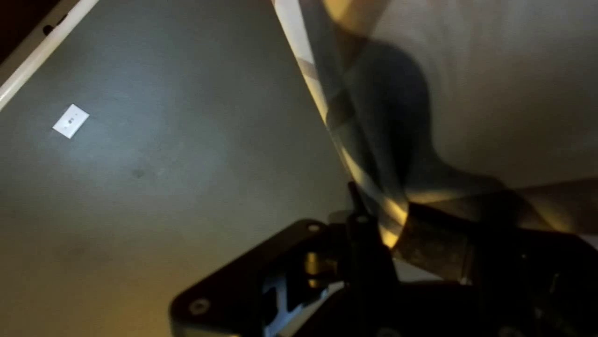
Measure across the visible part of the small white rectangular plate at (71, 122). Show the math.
Real size ≈ 12.2 cm
Opposite edges: (61, 133), (81, 109)
Size in the image = √((81 - 61)² + (133 - 109)²) = 31 px
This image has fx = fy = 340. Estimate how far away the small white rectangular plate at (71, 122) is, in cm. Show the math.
Distance from the camera = focal length × real size / size in the image = 340 × 12.2 / 31 = 133.8 cm
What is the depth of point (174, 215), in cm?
141.8
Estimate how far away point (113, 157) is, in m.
1.377
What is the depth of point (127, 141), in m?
1.387
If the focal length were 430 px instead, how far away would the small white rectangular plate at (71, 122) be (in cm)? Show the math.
Distance from the camera = focal length × real size / size in the image = 430 × 12.2 / 31 = 169.2 cm
